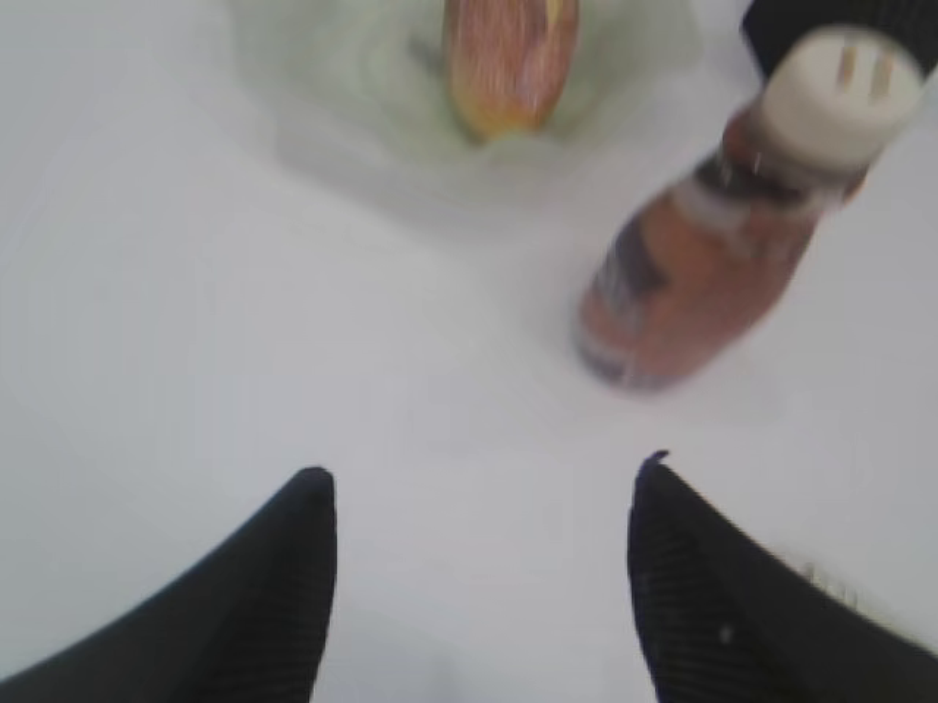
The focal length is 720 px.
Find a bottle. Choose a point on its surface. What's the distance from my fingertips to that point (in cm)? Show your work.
Where the fingertips would meet: pixel (483, 517), depth ~ 12.0 cm
Bottle: pixel (711, 252), depth ~ 20.8 cm
Ahead = object depth - fingertip depth = 20.8 - 12.0 = 8.8 cm
Right of the fingertips ~ 6.7 cm
Down from the fingertips ~ -5.3 cm
Straight-line distance = sqrt(ahead**2 + right**2 + down**2) = sqrt(8.8**2 + 6.7**2 + (-5.3)**2) = 12.3 cm
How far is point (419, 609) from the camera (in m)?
0.26
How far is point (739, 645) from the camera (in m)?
0.08
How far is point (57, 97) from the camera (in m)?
0.33
